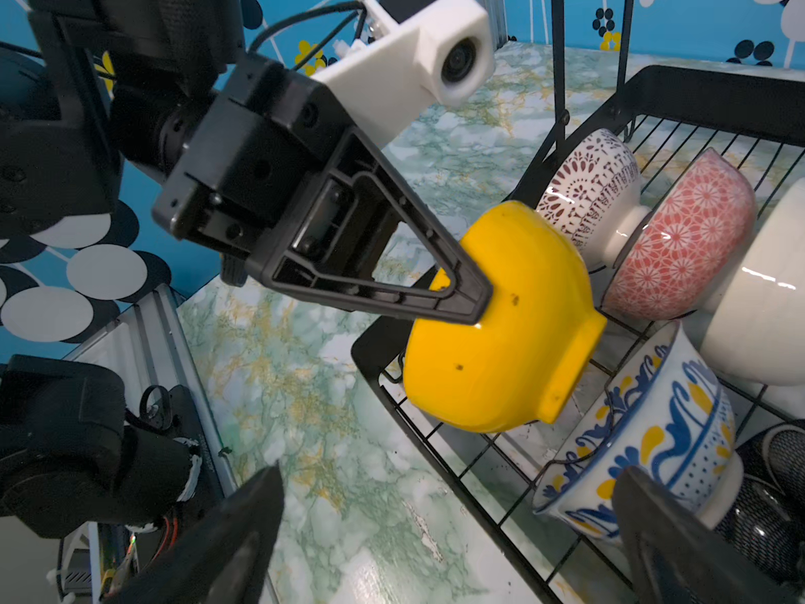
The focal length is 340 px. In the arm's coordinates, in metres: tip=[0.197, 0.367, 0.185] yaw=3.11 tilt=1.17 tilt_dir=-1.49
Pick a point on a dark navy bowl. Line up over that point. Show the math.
Dark navy bowl: at (788, 490)
Going straight down, the gripper lands at: (496, 539)
Error right in the picture ≈ 0.149 m
Error up in the picture ≈ 0.018 m
Picture right, in the arm's axes = (cos(yaw), sin(yaw)) = (cos(3.11), sin(3.11)) = (-1.000, 0.032)
Picture up, in the arm's axes = (-sin(yaw), cos(yaw)) = (-0.032, -1.000)
Move = error right * picture right + error up * picture up = 0.149 * (-1.000, 0.032) + 0.018 * (-0.032, -1.000) = (-0.150, -0.013) m
Target = tip + move = (0.197, 0.367) + (-0.150, -0.013) = (0.047, 0.354) m
Distance to move = sqrt((-0.150)^2 + (-0.013)^2) = 0.151 m
Lined up before the move (within 0.02 m)? 0.151 >= 0.02, so no
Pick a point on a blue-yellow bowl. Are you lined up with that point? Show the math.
Blue-yellow bowl: at (662, 426)
Going straight down, the gripper lands at: (496, 539)
Error right in the picture ≈ 0.076 m
Error up in the picture ≈ 0.026 m
Picture right, in the arm's axes = (cos(yaw), sin(yaw)) = (cos(3.11), sin(3.11)) = (-1.000, 0.032)
Picture up, in the arm's axes = (-sin(yaw), cos(yaw)) = (-0.032, -1.000)
Move = error right * picture right + error up * picture up = 0.076 * (-1.000, 0.032) + 0.026 * (-0.032, -1.000) = (-0.077, -0.024) m
Target = tip + move = (0.197, 0.367) + (-0.077, -0.024) = (0.120, 0.343) m
Distance to move = sqrt((-0.077)^2 + (-0.024)^2) = 0.081 m
Lined up (within 0.02 m)? 0.081 >= 0.02, so no
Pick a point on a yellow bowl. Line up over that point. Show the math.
Yellow bowl: at (502, 351)
Going straight down, the gripper lands at: (496, 539)
Error right in the picture ≈ 0.021 m
Error up in the picture ≈ 0.043 m
Picture right, in the arm's axes = (cos(yaw), sin(yaw)) = (cos(3.11), sin(3.11)) = (-1.000, 0.032)
Picture up, in the arm's axes = (-sin(yaw), cos(yaw)) = (-0.032, -1.000)
Move = error right * picture right + error up * picture up = 0.021 * (-1.000, 0.032) + 0.043 * (-0.032, -1.000) = (-0.022, -0.042) m
Target = tip + move = (0.197, 0.367) + (-0.022, -0.042) = (0.175, 0.325) m
Distance to move = sqrt((-0.022)^2 + (-0.042)^2) = 0.047 m
Lined up before the move (within 0.02 m)? 0.047 >= 0.02, so no
